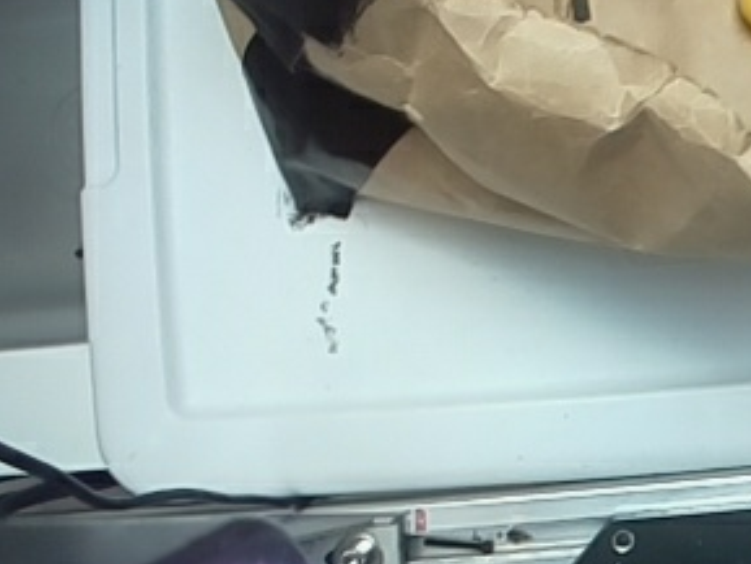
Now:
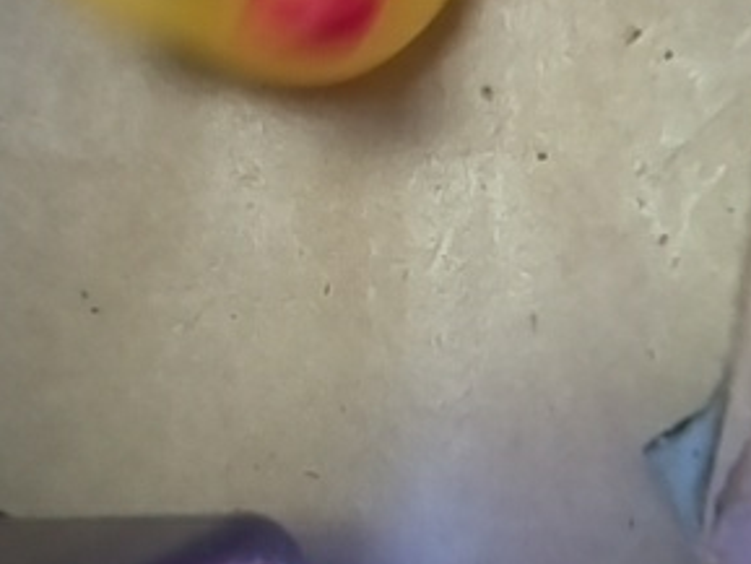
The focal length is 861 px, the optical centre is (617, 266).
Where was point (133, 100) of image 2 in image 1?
out of view
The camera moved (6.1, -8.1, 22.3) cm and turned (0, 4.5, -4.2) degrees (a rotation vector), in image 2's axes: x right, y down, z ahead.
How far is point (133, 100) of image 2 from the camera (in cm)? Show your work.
In image 1: out of view, so can't triangulate
Estimated depth ~ 7.6 cm
